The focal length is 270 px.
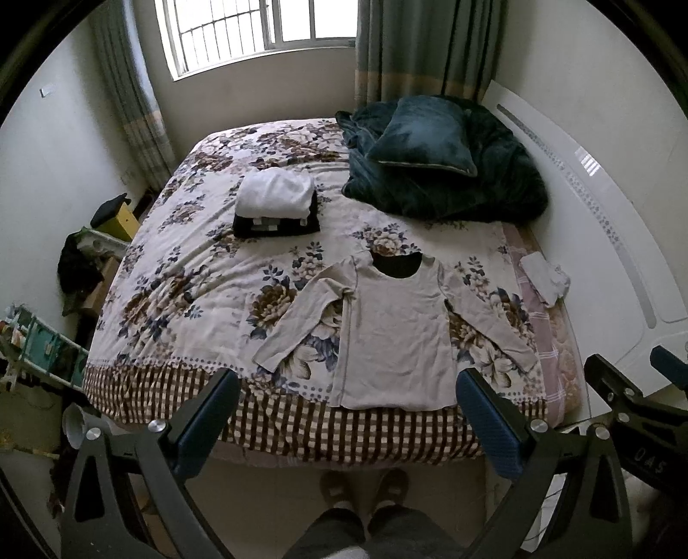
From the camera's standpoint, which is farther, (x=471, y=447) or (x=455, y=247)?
(x=455, y=247)

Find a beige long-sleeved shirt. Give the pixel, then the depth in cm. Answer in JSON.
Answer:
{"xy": [393, 335], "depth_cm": 70.9}

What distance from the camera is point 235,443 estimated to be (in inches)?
21.66

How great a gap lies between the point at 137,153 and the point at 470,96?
264.3cm

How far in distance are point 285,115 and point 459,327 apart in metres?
1.85

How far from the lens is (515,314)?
0.73 m

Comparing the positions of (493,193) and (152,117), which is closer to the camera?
(493,193)

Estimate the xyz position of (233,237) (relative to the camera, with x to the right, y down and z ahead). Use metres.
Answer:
(-0.404, -0.193, 0.882)

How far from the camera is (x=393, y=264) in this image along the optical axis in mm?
832

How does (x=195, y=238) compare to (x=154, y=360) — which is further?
(x=195, y=238)

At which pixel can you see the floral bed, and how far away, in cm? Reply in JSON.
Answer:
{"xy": [180, 297], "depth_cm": 74.5}

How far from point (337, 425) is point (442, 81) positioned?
1.90 m

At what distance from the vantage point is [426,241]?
2.900 feet

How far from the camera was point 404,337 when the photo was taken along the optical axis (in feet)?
2.31

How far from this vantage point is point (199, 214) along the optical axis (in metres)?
0.96

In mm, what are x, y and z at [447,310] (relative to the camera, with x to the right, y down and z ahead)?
(313, 59, 752)

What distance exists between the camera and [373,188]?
3.117ft

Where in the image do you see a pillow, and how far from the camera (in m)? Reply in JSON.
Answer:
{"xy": [442, 164], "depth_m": 0.769}

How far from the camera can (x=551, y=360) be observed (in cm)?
63.8

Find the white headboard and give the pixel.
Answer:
[601, 241]

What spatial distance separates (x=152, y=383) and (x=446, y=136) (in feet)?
4.32

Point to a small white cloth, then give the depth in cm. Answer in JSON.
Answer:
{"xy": [543, 280], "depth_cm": 77.8}
